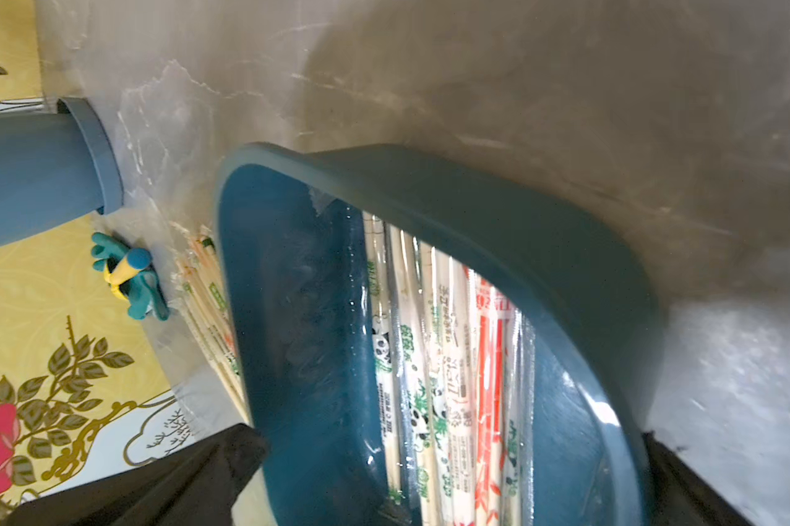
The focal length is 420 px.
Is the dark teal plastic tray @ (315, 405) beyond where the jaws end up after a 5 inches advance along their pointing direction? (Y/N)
N

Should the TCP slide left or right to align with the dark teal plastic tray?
left

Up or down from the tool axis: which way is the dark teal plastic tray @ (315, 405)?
down

